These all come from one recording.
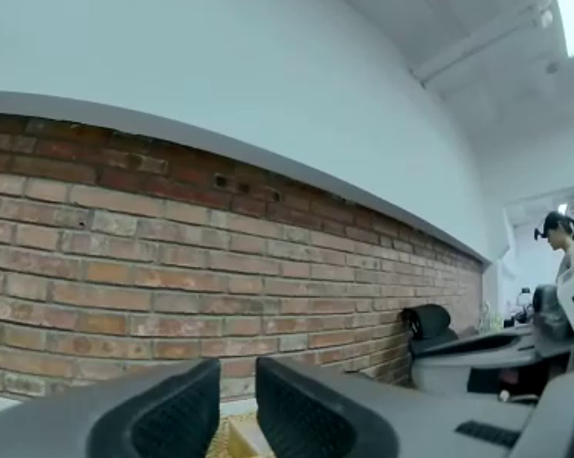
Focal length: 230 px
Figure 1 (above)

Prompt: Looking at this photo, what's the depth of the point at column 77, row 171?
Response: It's 408 mm away.

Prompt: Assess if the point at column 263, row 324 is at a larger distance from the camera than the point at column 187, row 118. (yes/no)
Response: Yes

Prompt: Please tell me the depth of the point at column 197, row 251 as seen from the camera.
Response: Around 556 mm.

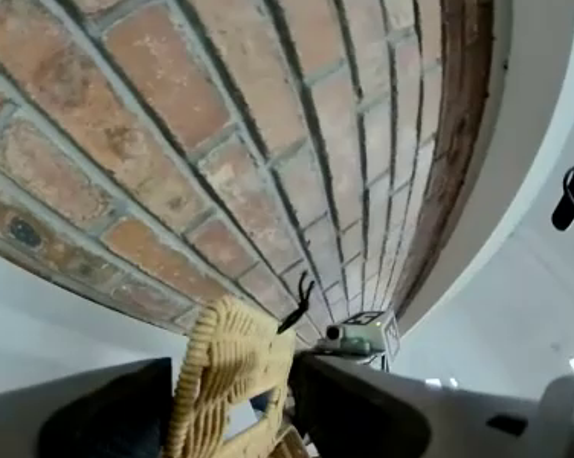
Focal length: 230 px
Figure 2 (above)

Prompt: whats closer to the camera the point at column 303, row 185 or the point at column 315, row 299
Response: The point at column 303, row 185 is nearer.

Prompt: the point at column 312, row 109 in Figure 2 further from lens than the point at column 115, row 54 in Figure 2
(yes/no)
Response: Yes

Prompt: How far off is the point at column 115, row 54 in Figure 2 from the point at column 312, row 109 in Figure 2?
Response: Roughly 167 mm in a straight line.

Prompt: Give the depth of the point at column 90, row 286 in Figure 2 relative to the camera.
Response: 185 mm from the camera.

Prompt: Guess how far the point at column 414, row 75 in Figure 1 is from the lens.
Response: Roughly 1686 mm.

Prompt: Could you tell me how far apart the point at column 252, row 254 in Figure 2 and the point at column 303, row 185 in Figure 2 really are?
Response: Around 107 mm.

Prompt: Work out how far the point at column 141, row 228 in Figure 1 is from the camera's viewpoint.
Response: About 482 mm from the camera.

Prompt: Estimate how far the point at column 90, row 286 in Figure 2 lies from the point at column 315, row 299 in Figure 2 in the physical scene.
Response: Around 444 mm, point to point.

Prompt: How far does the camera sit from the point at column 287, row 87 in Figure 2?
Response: The point at column 287, row 87 in Figure 2 sits about 184 mm away.

